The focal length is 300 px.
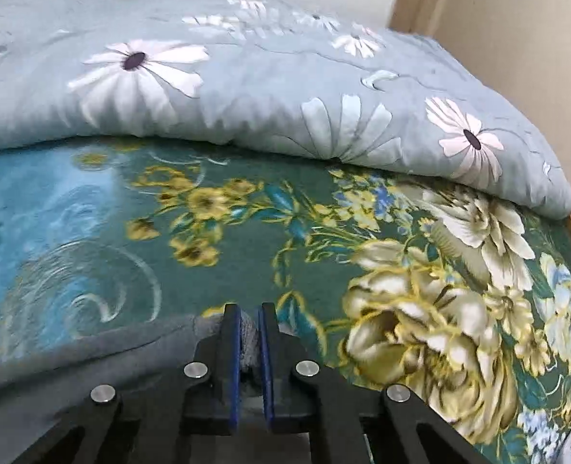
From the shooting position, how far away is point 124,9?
19.87 inches

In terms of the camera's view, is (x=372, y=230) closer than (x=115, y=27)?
Yes

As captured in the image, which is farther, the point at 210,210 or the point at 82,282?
the point at 210,210

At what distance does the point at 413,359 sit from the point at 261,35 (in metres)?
0.461

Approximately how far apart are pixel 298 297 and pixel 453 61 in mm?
1063

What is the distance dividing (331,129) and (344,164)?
52 mm

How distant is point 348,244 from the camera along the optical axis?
26.7 centimetres

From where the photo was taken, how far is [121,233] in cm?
22.6

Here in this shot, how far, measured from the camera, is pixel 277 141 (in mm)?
306

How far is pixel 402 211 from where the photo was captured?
0.312 metres

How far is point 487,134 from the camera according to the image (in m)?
0.338

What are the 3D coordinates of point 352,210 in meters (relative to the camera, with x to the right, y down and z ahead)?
(0.068, -0.022, 0.295)

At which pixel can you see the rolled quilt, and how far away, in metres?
(247, 73), 0.298 metres

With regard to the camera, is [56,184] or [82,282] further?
[56,184]

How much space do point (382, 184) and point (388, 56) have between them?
0.977ft

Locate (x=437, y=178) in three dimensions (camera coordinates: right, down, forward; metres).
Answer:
(0.216, -0.074, 0.374)

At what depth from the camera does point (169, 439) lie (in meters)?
0.049

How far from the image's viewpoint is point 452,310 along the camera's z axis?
0.244m
